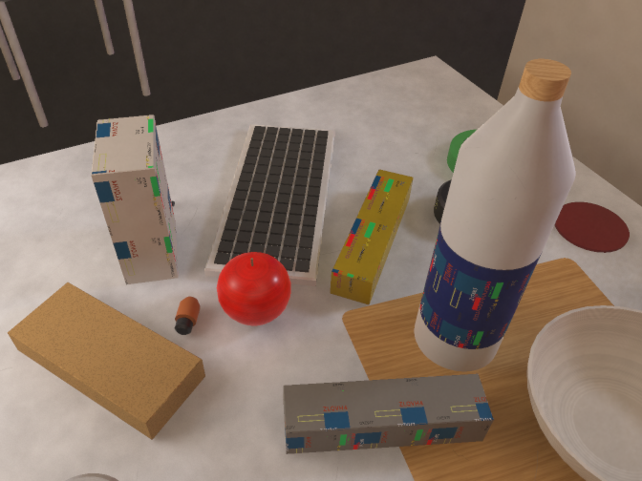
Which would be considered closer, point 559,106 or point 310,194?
point 559,106

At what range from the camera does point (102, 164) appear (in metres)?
0.545

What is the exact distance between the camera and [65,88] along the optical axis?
2.111 metres

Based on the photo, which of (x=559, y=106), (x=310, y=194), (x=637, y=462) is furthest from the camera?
(x=310, y=194)

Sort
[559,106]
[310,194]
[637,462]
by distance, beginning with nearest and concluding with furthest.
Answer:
[559,106] < [637,462] < [310,194]

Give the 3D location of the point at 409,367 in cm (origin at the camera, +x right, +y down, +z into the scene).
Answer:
(9.0, 13.0, 58.5)

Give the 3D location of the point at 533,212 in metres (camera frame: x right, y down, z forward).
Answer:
(0.158, -0.021, 0.430)

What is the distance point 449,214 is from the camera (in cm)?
48.0

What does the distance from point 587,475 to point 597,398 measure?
0.126m

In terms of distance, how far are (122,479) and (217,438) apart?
8.8 cm

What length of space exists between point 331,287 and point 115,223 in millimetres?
243

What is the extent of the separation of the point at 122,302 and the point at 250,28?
2.132 m

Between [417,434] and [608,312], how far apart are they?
229mm

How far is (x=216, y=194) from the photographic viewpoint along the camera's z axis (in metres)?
0.767

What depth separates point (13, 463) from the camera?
1.635 feet

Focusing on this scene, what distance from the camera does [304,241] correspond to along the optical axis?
68.4 cm

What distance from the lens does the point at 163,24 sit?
8.243 ft

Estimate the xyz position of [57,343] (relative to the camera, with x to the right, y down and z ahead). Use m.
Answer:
(-0.260, 0.102, 0.551)

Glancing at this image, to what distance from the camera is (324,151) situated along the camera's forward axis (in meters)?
0.815

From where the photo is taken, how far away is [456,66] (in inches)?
90.85

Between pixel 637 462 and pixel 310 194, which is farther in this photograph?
pixel 310 194

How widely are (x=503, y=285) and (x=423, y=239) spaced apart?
9.23 inches
